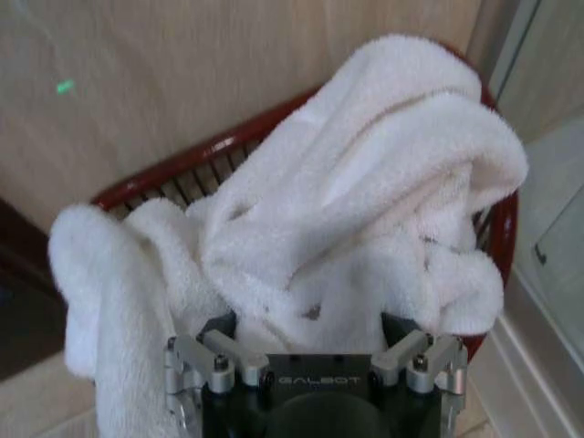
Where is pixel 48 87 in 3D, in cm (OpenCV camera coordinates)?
(-19.8, -8.0, 23.6)

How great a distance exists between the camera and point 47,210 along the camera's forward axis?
30.3 centimetres

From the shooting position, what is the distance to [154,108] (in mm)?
278

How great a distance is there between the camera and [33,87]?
232 millimetres

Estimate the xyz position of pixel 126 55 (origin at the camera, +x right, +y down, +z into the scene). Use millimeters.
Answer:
(-139, -102, 241)

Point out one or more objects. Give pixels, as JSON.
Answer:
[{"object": "towel", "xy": [365, 211]}]

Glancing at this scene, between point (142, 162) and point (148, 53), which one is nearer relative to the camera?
point (148, 53)

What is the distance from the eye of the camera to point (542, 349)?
0.394 m

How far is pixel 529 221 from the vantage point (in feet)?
1.243

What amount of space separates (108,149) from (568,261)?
20.15 inches

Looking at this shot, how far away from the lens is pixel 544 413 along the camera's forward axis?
0.393 metres

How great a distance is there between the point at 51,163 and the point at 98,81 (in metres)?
0.086

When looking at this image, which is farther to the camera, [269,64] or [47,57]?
[269,64]

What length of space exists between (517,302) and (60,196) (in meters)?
0.578

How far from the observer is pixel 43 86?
0.767ft

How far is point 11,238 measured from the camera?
0.288 m

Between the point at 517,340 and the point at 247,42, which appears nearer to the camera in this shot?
the point at 247,42

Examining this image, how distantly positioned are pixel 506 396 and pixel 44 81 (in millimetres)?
617
